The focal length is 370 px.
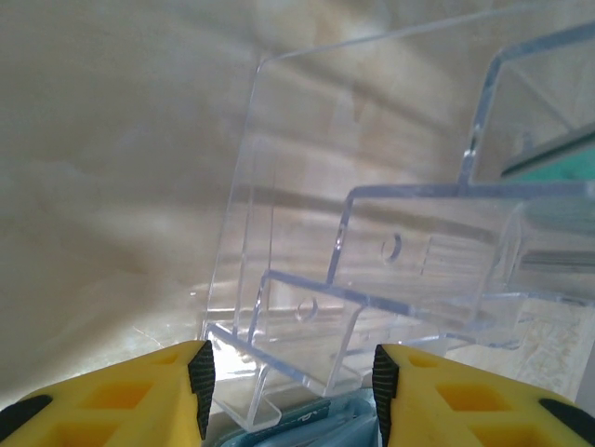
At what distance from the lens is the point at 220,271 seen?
0.114 meters

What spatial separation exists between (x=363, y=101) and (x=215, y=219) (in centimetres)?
7.1

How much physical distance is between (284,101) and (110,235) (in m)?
0.064

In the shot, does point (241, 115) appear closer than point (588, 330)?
Yes

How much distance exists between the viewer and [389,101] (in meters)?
0.143

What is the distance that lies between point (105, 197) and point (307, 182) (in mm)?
64

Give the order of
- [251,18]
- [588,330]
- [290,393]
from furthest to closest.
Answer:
[588,330]
[290,393]
[251,18]

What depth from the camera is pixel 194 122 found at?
9.8 cm

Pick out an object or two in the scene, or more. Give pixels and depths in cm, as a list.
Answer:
- card holder (318,411): 15.3 cm

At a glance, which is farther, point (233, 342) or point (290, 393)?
point (290, 393)

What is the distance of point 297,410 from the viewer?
14.7cm

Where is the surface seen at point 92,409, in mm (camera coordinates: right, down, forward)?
(-33, 31, 61)

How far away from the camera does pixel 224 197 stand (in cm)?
10.9

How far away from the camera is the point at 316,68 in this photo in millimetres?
118

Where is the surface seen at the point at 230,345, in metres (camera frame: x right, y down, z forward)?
(-0.021, 0.040, 0.123)

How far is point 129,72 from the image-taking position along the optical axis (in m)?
0.086

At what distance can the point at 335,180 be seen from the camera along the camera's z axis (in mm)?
135
